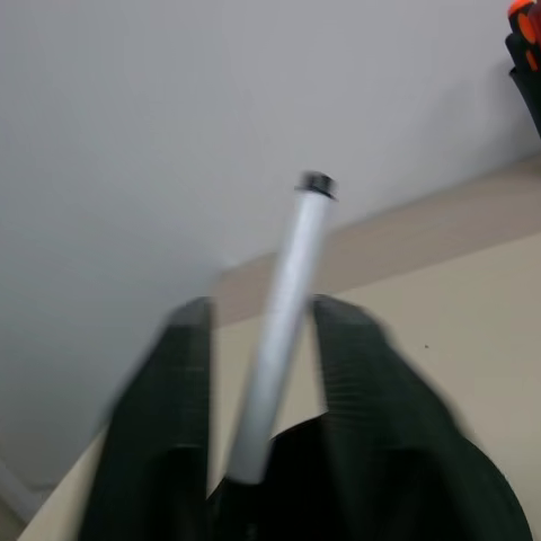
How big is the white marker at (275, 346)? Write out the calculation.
Real size ≈ 7.4 cm
Endpoints: (240, 483), (320, 173)
Size in the image = √((320 − 240)² + (483 − 173)²) = 320 px
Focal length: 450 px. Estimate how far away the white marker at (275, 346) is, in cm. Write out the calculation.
Distance = focal length × real size / size in the image = 450 × 7.4 / 320 = 10.4 cm
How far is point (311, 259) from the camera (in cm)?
10.6
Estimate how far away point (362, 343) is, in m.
0.077
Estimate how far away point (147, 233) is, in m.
0.785
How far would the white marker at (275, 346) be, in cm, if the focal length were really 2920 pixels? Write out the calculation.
Distance = focal length × real size / size in the image = 2920 × 7.4 / 320 = 67.5 cm
